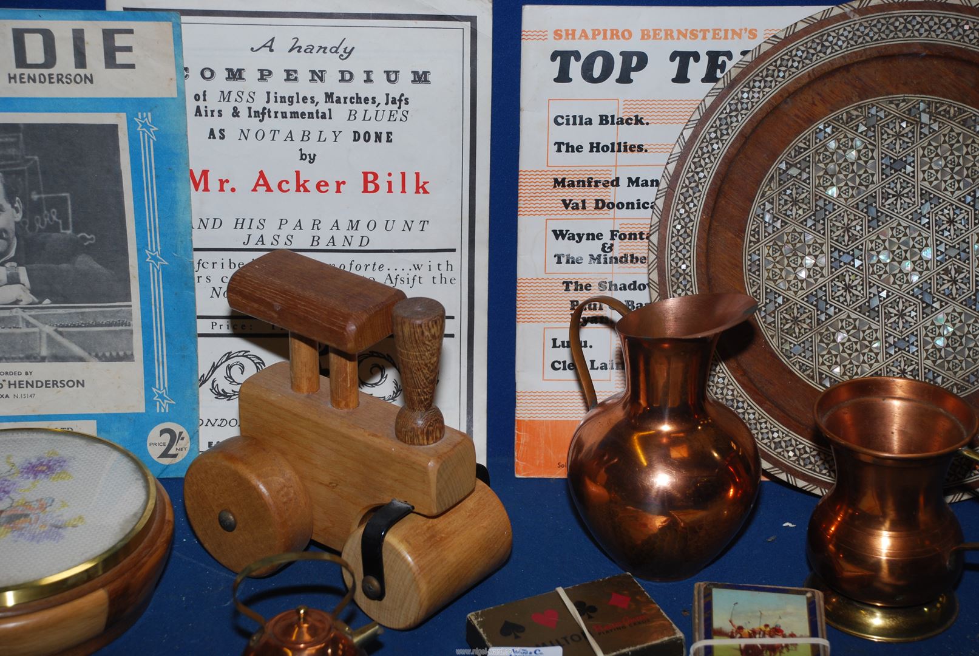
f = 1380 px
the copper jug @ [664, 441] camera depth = 70.8 centimetres
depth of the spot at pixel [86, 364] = 79.7 centimetres
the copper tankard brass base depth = 69.6 centimetres
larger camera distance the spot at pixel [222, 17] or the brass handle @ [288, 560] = The spot at pixel [222, 17]
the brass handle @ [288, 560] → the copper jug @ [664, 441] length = 20.1 centimetres
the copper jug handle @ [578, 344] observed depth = 75.4 centimetres
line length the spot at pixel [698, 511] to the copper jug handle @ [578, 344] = 11.5 centimetres
